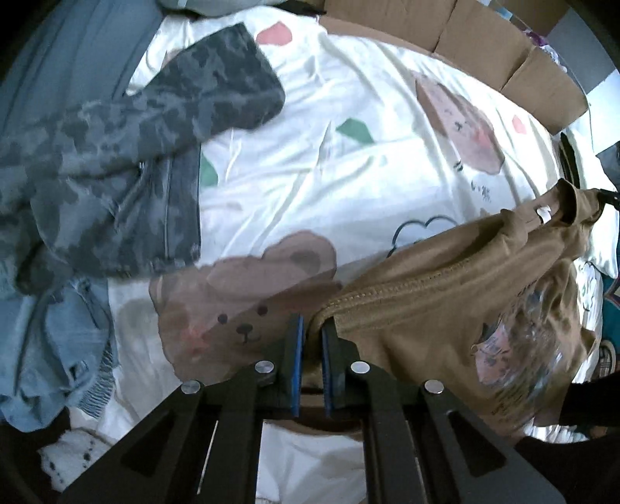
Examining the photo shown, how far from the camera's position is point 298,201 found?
0.25m

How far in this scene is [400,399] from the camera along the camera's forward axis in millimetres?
65

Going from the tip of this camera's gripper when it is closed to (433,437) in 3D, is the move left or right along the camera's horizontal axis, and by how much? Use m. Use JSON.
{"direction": "right", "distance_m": 0.035}

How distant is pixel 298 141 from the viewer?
10.21 inches

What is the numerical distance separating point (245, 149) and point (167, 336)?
0.23 m

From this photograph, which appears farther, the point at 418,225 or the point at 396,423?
the point at 418,225

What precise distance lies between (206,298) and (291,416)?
18.9 cm

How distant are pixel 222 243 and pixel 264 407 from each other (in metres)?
0.20

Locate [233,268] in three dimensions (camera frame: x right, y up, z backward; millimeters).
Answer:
(-77, -6, -234)

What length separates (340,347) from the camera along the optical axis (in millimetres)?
95

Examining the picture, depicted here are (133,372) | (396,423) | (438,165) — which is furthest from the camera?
(438,165)

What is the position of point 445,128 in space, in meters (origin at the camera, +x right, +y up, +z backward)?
(0.209, 0.206, -0.283)

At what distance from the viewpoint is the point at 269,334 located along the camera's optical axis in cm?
22.7

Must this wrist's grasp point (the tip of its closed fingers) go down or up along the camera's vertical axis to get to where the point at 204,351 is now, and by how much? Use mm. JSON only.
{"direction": "down", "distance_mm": 57}

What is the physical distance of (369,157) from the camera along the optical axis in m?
0.26

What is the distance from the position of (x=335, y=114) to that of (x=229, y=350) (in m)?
0.31

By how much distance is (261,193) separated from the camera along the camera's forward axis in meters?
0.25

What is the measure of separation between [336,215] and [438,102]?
28.5 cm

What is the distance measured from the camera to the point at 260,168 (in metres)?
0.25

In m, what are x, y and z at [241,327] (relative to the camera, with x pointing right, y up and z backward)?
(-0.068, -0.065, -0.225)

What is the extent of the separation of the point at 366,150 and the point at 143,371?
0.37 m

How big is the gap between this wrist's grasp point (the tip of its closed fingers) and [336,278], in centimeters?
11.6

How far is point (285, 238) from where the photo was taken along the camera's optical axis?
245mm

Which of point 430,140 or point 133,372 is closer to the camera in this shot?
point 133,372

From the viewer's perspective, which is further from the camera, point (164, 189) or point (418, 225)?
point (418, 225)

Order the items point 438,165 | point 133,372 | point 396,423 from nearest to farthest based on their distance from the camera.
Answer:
point 396,423
point 133,372
point 438,165

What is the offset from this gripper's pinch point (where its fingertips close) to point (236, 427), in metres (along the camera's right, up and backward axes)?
(-0.019, -0.009, 0.080)
